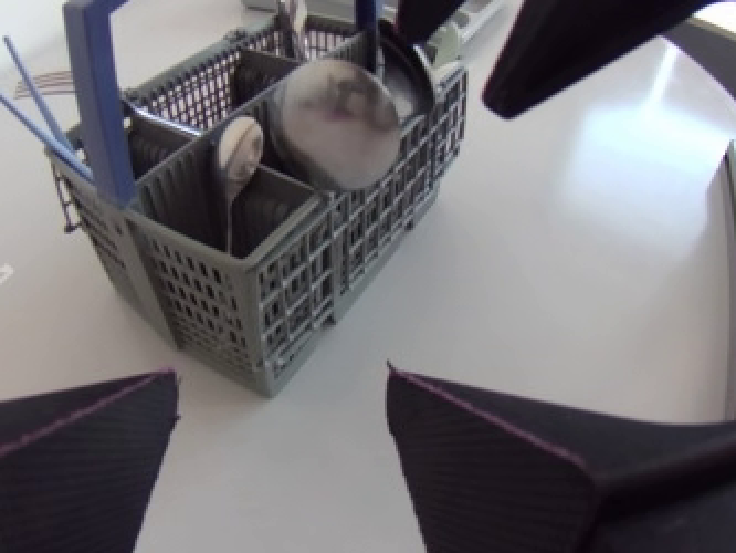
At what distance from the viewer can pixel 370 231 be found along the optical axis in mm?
265

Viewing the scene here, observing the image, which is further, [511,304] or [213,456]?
[511,304]

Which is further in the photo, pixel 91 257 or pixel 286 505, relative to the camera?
pixel 91 257

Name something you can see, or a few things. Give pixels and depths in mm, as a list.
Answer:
- spoon [239,151]: 225 mm
- ladle [334,111]: 182 mm
- grey cutlery basket [257,268]: 181 mm

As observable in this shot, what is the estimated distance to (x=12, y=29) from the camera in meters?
0.513

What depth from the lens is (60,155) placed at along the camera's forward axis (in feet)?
0.706

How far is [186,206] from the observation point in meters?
0.234

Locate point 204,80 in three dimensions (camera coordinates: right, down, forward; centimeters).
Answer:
(-10.4, -12.9, 29.8)

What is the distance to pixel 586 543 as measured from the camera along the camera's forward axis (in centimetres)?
4.3

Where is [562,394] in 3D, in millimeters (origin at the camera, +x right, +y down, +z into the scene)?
(120, 71, 284)

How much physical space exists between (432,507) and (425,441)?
0.012m

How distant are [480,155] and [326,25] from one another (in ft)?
0.582

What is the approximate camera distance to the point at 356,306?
316 mm

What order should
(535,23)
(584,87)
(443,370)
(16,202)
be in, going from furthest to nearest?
(584,87)
(16,202)
(443,370)
(535,23)

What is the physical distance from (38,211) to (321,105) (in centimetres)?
30.8

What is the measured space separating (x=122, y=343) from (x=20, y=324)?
0.083 m

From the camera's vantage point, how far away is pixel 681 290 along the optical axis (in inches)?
13.46

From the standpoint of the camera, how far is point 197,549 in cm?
21.1
